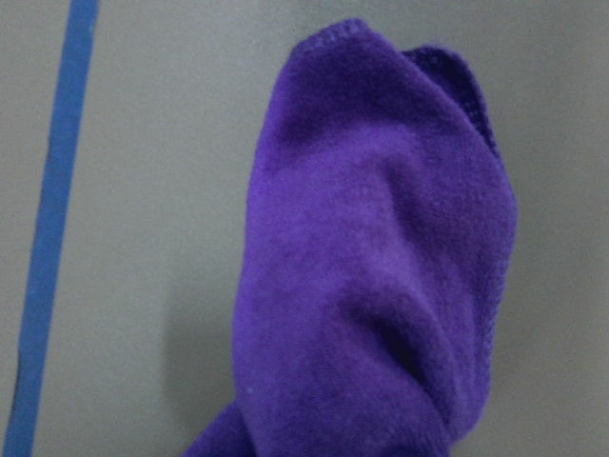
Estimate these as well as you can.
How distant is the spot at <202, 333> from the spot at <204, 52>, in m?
That's roughly 0.095 metres.
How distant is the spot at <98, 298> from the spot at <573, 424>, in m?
That's roughly 0.169 metres.
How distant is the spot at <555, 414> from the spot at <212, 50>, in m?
That's roughly 0.172 metres.
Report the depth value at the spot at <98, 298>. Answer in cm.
Roughly 15.0 centimetres.
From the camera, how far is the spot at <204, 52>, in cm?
The depth is 14.8 centimetres.
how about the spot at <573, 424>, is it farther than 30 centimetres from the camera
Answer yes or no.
No
